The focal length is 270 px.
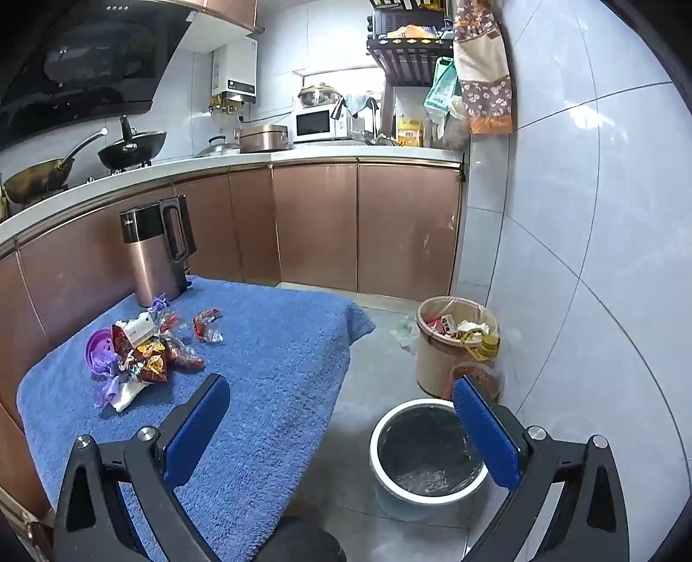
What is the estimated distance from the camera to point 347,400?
2.845 ft

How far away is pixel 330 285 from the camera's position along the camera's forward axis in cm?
138.7

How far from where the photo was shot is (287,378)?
0.337 m

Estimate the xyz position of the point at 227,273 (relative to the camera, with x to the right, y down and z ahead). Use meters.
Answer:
(-0.485, -0.113, 1.054)

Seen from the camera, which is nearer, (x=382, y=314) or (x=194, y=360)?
(x=194, y=360)

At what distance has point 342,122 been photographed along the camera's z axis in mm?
1314

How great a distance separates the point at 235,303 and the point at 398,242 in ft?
2.734

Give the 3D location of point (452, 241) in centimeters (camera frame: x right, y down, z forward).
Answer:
(48.3, -25.5, 106.7)

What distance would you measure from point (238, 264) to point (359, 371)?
27.20 inches

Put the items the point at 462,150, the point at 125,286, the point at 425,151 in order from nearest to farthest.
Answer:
the point at 125,286, the point at 462,150, the point at 425,151

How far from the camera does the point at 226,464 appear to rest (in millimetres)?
219

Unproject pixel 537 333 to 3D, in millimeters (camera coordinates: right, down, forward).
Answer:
(409, 69, 441)

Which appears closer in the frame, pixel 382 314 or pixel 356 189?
pixel 356 189

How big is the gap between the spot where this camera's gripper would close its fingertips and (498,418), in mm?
78

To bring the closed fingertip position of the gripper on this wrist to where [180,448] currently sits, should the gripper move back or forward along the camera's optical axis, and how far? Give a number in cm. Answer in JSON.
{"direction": "back", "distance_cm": 6.8}

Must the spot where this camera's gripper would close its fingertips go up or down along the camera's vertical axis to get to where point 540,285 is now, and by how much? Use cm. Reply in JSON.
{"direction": "up", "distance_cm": 6.8}

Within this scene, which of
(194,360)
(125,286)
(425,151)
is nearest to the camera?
(194,360)

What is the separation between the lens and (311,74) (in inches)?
54.40

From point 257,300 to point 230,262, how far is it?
62.9cm

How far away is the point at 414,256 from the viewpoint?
1160 mm

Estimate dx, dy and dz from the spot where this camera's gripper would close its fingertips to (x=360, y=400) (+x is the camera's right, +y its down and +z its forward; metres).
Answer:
(0.066, 0.304, 0.737)

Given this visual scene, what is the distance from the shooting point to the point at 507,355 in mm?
615

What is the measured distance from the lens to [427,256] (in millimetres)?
1138

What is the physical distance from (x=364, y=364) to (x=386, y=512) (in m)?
0.592

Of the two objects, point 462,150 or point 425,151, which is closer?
point 462,150

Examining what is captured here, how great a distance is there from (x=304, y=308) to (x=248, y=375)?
0.638 ft

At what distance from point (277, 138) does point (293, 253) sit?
77.2 cm
